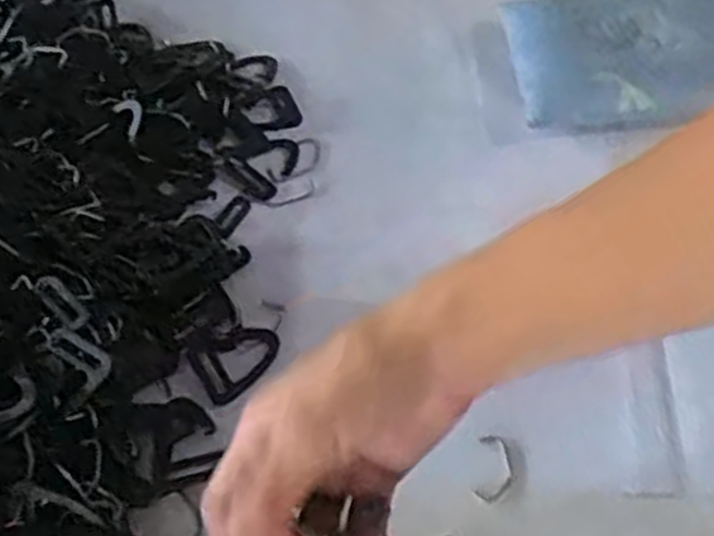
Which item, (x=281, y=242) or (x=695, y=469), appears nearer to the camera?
(x=695, y=469)

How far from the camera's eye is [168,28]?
597 mm

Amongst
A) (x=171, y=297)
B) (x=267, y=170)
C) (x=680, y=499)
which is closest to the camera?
(x=680, y=499)

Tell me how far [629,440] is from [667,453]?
1.7 cm

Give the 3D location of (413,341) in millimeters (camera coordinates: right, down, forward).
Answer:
(20, 25, 312)

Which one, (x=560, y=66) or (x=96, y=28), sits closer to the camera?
(x=560, y=66)

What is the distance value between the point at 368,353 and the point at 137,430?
0.156 m

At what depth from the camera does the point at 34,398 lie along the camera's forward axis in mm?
398

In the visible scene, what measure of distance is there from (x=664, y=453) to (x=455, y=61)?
29.6 centimetres

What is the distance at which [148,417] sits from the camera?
0.424 metres

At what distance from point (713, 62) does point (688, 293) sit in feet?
0.912

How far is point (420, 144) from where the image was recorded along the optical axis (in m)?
0.540

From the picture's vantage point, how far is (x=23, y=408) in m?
0.397

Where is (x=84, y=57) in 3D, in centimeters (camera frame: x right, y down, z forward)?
(-16.4, -12.6, 54.7)

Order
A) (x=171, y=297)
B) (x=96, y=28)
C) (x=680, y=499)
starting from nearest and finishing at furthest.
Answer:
1. (x=680, y=499)
2. (x=171, y=297)
3. (x=96, y=28)

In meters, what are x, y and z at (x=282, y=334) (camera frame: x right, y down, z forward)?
(-0.038, 0.033, 0.457)

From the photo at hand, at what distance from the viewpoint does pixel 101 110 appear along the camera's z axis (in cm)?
52.3

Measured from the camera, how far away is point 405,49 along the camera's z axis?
1.965 ft

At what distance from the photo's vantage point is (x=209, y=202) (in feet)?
1.654

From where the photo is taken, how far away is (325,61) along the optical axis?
586 mm

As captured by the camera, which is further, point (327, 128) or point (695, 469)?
point (327, 128)

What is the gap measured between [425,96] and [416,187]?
0.298 ft

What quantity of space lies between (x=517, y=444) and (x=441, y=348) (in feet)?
0.422
